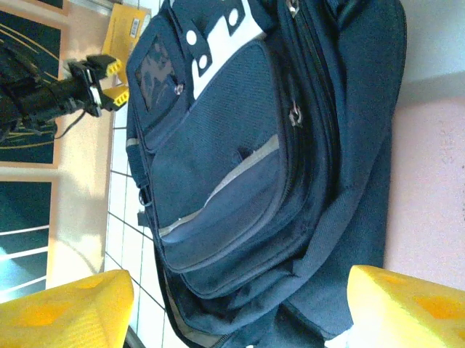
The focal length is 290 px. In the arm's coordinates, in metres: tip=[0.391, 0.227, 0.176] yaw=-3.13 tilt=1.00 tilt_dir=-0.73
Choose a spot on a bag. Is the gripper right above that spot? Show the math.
Bag: pixel (262, 101)
Where the gripper would land: (396, 248)
Gap right in the image ≈ -0.058 m
Gap up in the image ≈ 0.101 m
Image right, in the arm's axes = (cos(yaw), sin(yaw)) = (cos(-3.13), sin(-3.13)) = (-1.000, -0.012)
Image up, in the arm's axes = (-sin(yaw), cos(yaw)) = (0.012, -1.000)
Move = gap right × image right + gap up × image up = -0.058 × (-1.000, -0.012) + 0.101 × (0.012, -1.000) = (0.059, -0.100) m
Target = tip + move = (0.391, 0.227) + (0.059, -0.100) = (0.450, 0.127) m
Length of the move = √(0.059² + (-0.100)²) = 0.116 m
Lined up (within 0.02 m)? 0.116 ≥ 0.02, so no
